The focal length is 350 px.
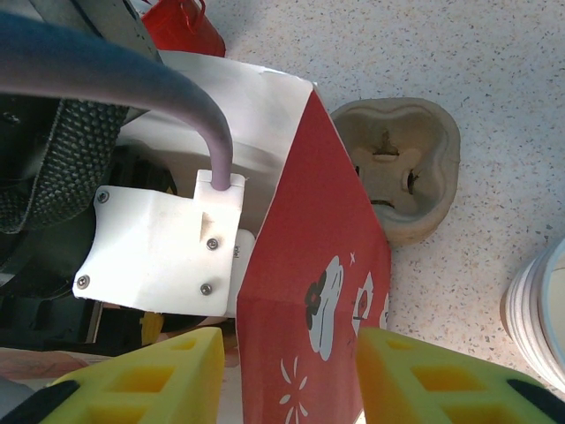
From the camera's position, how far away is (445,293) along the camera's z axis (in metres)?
0.298

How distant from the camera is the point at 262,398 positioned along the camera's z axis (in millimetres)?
89

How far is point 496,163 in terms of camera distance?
310 millimetres

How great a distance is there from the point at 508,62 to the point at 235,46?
0.319 metres

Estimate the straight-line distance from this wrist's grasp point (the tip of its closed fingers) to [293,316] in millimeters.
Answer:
13

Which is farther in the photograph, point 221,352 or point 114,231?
point 114,231

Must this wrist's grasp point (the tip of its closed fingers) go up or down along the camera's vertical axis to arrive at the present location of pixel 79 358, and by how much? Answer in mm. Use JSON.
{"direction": "down", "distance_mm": 38}

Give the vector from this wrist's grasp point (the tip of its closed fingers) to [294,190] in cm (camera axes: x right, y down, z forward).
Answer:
(0.2, -4.2, 0.2)

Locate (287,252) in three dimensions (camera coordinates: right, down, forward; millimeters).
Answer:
(1, 10, 97)

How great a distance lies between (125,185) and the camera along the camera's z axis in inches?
6.89

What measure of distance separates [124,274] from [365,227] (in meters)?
0.114

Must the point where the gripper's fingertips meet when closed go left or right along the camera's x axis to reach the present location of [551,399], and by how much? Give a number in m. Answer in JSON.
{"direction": "right", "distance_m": 0.043}

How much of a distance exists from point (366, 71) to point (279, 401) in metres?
0.364

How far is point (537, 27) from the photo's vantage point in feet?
1.075

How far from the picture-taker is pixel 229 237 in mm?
154

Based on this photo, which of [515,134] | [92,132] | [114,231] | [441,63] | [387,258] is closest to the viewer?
[92,132]

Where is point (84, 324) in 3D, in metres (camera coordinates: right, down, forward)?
(-0.090, 0.049, 0.154)

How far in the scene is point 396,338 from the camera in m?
0.081

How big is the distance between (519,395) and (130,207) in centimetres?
15.0

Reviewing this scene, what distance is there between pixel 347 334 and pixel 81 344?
12.9 cm

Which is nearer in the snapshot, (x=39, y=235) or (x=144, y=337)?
(x=39, y=235)

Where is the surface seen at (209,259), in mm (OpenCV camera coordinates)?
(-33, 19, 152)

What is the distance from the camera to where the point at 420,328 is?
0.298m

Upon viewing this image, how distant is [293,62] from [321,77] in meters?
0.046

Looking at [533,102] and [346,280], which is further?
[533,102]

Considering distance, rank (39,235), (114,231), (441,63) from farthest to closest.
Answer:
(441,63) > (114,231) > (39,235)

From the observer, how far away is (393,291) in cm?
31.4
